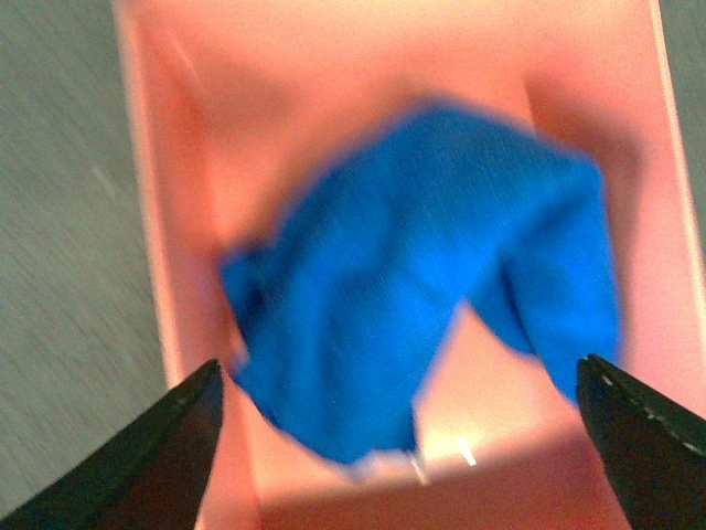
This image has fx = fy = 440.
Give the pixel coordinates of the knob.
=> I don't see the knob anywhere in the frame.
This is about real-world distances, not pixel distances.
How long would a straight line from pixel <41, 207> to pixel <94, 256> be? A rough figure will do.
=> 4 centimeters
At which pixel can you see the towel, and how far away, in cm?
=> <419, 310>, 21 centimeters
